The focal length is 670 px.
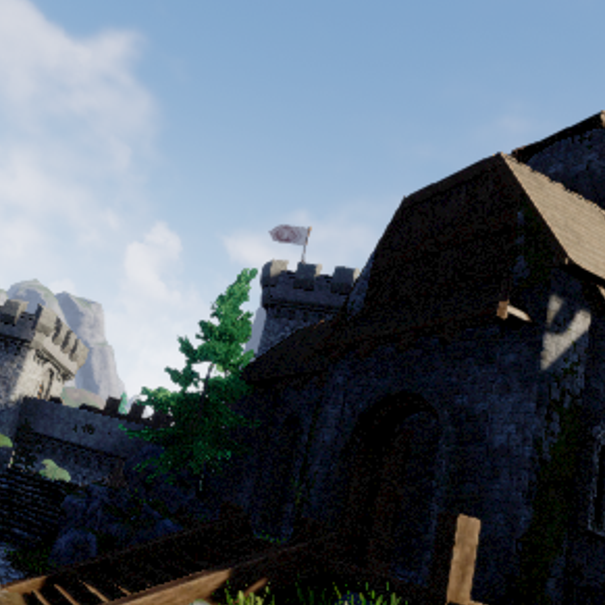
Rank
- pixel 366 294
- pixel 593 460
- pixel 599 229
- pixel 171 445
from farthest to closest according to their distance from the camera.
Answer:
pixel 171 445 → pixel 366 294 → pixel 599 229 → pixel 593 460

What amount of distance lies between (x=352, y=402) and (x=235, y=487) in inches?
446

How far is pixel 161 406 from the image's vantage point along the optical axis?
2421 centimetres

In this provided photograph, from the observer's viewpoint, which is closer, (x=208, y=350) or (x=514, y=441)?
(x=514, y=441)

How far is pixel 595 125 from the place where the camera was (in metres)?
17.7

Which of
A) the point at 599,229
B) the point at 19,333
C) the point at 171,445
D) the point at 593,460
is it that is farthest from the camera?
the point at 19,333

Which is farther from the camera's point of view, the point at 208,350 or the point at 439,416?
the point at 208,350

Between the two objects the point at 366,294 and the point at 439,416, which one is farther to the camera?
the point at 366,294

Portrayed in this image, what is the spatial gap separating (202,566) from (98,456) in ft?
122

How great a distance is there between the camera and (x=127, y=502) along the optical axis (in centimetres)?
1724

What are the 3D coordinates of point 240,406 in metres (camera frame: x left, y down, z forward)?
(2.82, 4.44, 28.22)

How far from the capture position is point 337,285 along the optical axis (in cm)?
4575

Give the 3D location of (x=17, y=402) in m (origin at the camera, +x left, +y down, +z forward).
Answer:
(21.96, 7.79, 47.90)

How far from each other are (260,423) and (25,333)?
31340 mm

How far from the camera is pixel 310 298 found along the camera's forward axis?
1822 inches

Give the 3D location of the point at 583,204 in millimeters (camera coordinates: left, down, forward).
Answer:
(-5910, -2131, 16208)

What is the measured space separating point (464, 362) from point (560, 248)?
269 cm

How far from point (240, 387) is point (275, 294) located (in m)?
22.9

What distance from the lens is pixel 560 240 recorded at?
1310 cm

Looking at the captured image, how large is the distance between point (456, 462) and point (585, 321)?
3.37 metres

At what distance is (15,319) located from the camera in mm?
48430

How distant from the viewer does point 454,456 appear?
42.0 ft

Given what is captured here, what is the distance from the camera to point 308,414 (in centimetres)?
2357
